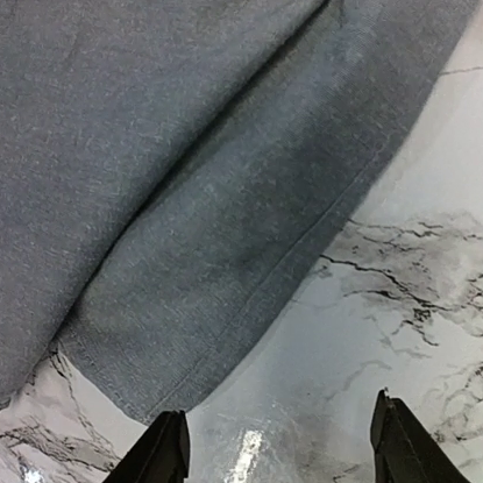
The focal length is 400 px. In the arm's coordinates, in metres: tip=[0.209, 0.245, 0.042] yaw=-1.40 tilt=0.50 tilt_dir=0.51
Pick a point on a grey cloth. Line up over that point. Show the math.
Grey cloth: at (165, 125)
Spot straight below the gripper: (287, 386)
Error right in the picture ≈ -0.033 m
Error up in the picture ≈ 0.083 m
Picture right, in the arm's axes = (cos(yaw), sin(yaw)) = (cos(-1.40), sin(-1.40)) = (0.170, -0.985)
Picture up, in the arm's axes = (-sin(yaw), cos(yaw)) = (0.985, 0.170)
Move = error right · picture right + error up · picture up = -0.033 · (0.170, -0.985) + 0.083 · (0.985, 0.170) = (0.076, 0.047) m
Goal = tip + move = (0.209, 0.245) + (0.076, 0.047) = (0.285, 0.292) m
Distance to move = √(0.076² + 0.047²) = 0.089 m
Lined up before the move (within 0.02 m)? 0.089 ≥ 0.02, so no
